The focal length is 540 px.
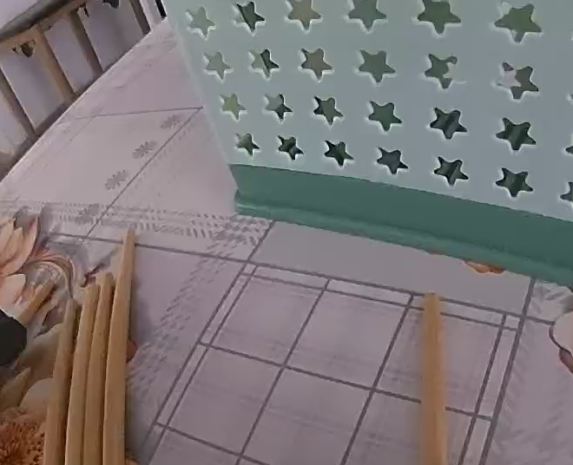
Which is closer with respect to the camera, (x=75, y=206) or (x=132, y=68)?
(x=75, y=206)

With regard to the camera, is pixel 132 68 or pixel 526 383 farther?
pixel 132 68

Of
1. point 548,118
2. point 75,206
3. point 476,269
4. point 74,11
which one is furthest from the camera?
point 74,11

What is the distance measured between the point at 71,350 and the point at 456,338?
0.464 feet

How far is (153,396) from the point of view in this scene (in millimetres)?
164

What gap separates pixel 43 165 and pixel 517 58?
0.994ft

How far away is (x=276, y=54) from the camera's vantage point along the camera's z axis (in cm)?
15.4

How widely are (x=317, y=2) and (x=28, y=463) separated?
6.72 inches

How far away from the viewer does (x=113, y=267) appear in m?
0.22

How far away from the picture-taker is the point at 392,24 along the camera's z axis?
0.13 metres

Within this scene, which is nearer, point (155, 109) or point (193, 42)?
point (193, 42)

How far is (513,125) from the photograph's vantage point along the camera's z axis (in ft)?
0.41

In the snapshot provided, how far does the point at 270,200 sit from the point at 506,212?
0.09 meters

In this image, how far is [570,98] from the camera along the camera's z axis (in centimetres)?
11.1

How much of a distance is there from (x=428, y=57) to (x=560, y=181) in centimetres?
4.8

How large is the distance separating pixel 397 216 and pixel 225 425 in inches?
3.35

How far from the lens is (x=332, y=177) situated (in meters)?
0.18

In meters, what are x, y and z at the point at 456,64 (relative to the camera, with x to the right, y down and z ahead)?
(0.039, -0.044, 0.124)

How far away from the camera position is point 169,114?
0.31 metres

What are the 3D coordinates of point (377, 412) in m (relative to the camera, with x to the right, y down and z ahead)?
(0.024, 0.048, 0.135)

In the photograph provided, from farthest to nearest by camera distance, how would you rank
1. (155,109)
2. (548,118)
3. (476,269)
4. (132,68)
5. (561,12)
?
(132,68)
(155,109)
(476,269)
(548,118)
(561,12)

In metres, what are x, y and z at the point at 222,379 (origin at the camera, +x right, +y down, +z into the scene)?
(-0.021, 0.044, 0.160)

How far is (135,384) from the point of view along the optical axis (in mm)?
169
